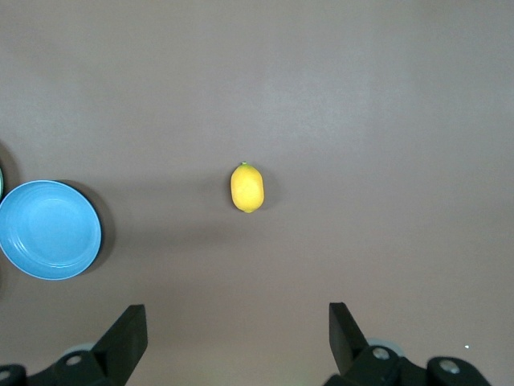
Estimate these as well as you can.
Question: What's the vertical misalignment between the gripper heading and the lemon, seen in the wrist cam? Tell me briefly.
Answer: 2.8 cm up relative to the gripper axis.

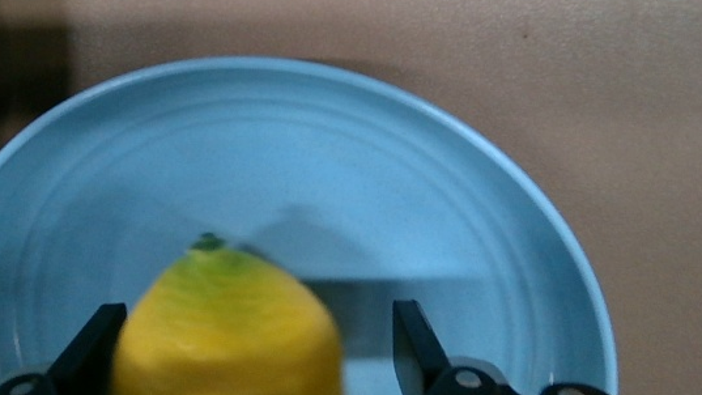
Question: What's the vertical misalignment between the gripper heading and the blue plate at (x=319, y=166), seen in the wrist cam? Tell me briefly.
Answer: 5.2 cm up relative to the gripper axis.

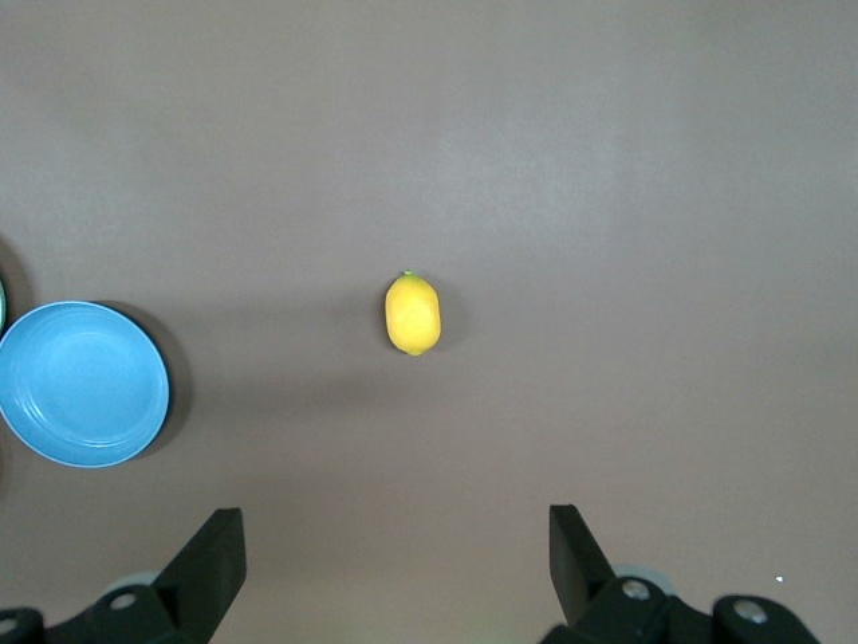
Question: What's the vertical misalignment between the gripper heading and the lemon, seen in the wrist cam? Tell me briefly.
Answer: 2.8 cm up relative to the gripper axis.

